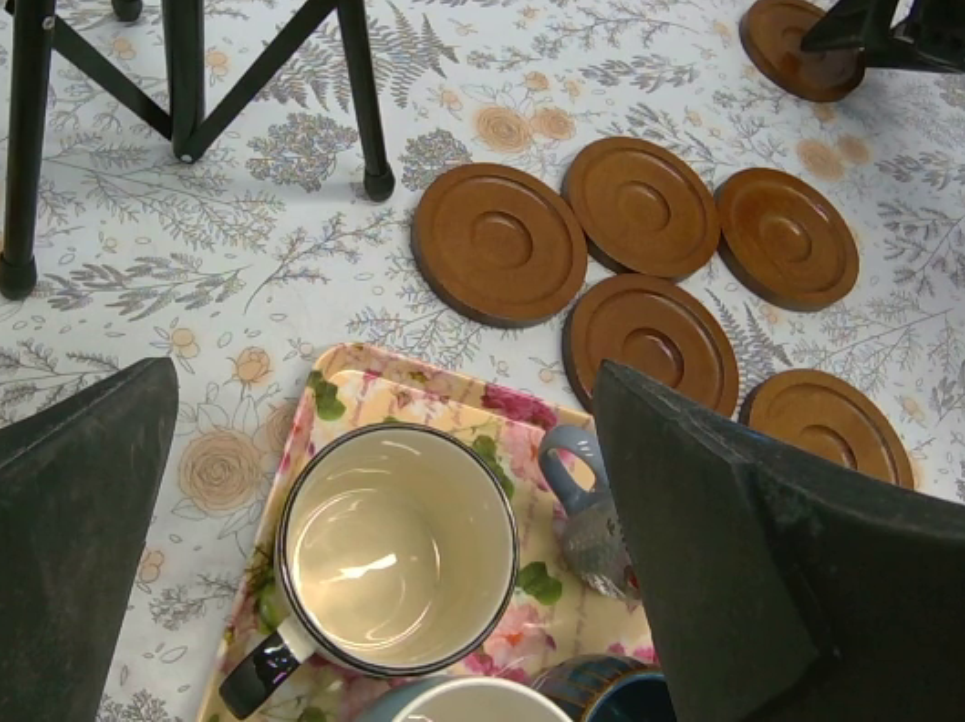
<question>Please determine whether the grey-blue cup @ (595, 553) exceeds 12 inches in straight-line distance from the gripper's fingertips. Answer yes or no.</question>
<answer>No</answer>
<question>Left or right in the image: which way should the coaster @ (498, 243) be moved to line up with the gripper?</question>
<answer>left</answer>
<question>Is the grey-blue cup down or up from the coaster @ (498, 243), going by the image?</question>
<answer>down</answer>
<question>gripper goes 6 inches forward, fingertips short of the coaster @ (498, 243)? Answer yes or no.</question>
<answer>Yes</answer>
